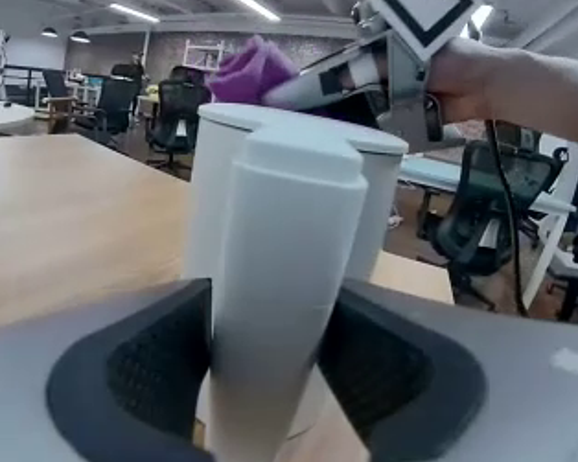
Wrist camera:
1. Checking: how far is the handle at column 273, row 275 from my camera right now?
The estimated depth of the handle at column 273, row 275 from the camera is 9 cm.
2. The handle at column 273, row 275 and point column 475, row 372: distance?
In the real scene, the handle at column 273, row 275 and point column 475, row 372 are separated by 6 cm, point to point.
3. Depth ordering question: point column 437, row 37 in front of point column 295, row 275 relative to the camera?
No
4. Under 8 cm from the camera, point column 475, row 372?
Yes
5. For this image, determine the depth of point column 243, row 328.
In this image, the depth of point column 243, row 328 is roughly 10 cm.
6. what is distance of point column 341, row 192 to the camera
The camera is separated from point column 341, row 192 by 8 cm.
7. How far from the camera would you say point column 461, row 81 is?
The photo places point column 461, row 81 at a depth of 17 cm.
